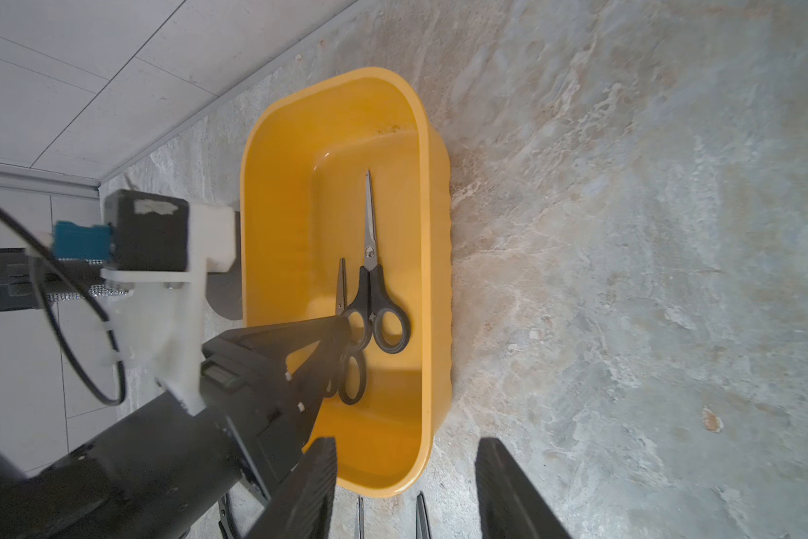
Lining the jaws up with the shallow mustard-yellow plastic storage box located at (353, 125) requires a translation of four centimetres left and seven centimetres up.
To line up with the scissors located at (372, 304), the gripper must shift left.
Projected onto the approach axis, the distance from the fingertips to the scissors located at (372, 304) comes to sixteen centimetres.
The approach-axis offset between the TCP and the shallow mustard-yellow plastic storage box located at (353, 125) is twenty-two centimetres.
